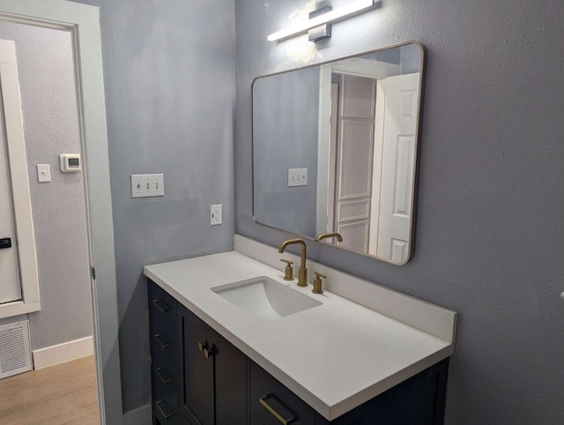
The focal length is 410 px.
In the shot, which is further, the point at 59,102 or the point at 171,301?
the point at 59,102

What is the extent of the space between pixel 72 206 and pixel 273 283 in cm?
166

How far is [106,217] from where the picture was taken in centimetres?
186

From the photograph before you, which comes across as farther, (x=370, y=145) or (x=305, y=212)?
(x=305, y=212)

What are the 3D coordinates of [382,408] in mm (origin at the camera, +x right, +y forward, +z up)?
(274, 1113, -537)

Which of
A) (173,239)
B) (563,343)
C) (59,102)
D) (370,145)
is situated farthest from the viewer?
(59,102)

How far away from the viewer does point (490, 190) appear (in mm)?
1138

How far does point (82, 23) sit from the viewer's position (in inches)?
66.7

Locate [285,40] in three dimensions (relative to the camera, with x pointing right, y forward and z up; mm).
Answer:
(18, 1825, 774)

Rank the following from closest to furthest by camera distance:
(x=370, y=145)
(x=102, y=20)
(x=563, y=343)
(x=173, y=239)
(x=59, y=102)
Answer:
1. (x=563, y=343)
2. (x=370, y=145)
3. (x=102, y=20)
4. (x=173, y=239)
5. (x=59, y=102)

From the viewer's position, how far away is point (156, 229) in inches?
79.7

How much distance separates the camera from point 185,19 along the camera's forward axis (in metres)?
1.96

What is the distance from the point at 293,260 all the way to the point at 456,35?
110 centimetres

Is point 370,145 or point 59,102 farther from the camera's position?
point 59,102

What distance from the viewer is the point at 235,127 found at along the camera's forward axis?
2.20 meters

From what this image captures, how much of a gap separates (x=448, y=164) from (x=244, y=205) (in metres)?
1.20

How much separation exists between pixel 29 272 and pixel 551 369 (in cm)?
277

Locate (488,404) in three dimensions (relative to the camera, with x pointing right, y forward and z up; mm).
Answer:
(607, 1194, -563)

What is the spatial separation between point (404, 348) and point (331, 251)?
0.54 metres

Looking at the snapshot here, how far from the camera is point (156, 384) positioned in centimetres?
203

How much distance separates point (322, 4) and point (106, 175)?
1173 mm

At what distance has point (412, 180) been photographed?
1.33 metres

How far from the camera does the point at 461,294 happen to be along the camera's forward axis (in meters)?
1.24
